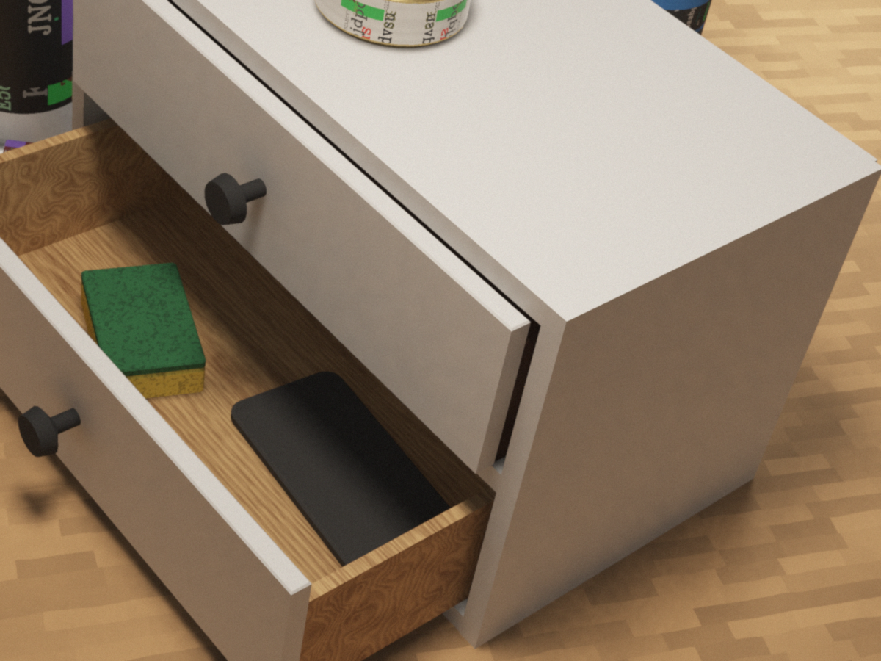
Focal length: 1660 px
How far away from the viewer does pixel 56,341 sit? around 87.8cm
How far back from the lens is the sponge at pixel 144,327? around 98.3cm
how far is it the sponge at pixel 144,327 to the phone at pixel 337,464 around 14.4cm
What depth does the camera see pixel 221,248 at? around 108.7cm
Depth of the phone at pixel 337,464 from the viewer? around 95.2cm
